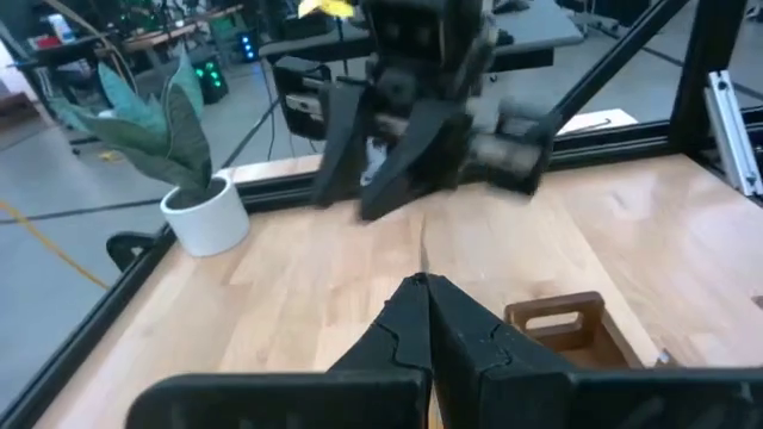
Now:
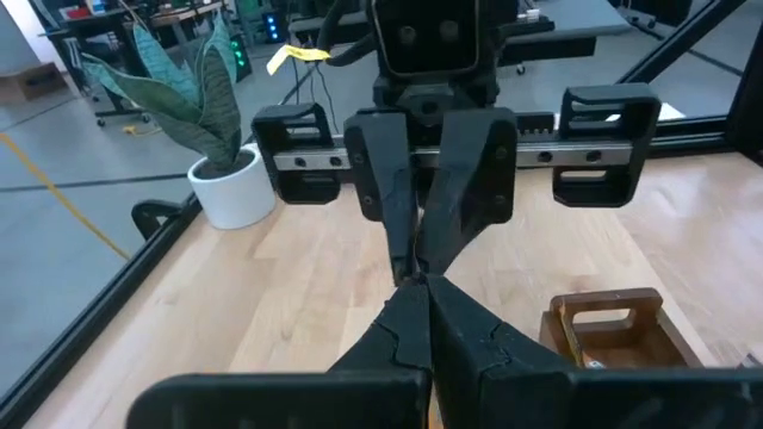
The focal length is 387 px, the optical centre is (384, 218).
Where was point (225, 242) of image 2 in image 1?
[201, 269]
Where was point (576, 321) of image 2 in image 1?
[529, 326]
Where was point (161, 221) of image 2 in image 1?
[136, 252]
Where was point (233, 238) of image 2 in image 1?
[208, 265]
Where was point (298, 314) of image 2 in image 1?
[273, 336]
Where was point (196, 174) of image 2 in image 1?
[168, 204]
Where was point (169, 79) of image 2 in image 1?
[136, 115]
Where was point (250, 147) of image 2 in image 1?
[223, 173]
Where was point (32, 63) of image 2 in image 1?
[2, 94]
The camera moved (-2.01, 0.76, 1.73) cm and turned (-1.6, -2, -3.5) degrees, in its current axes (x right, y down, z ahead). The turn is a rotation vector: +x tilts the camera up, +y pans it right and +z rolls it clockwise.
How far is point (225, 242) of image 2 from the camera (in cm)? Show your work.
In image 1: (201, 269)
Lens distortion: small
With the camera's turn undone = (201, 269) rotated by (1.6, 2, 3.5) degrees = (215, 247)
Shift in x = 215 − 225 = -10 px
Pixels from centre = 215 − 384 = -169 px
Depth = (focal length × move right − pixels from centre × move ahead) / shift = (387 × (-2.01) − (-169) × 1.73) / (-10) = (-777.87 − (-292.37)) / (-10) = -485.5 / (-10) = 48.5 cm
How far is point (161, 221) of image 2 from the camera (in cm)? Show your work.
In image 1: (136, 252)
Lens distortion: small
With the camera's turn undone = (136, 252) rotated by (1.6, 2, 3.5) degrees = (154, 226)
Shift in x = 154 − 161 = -7 px, too small to triangulate
Depth by eye ≈ 52.4 cm
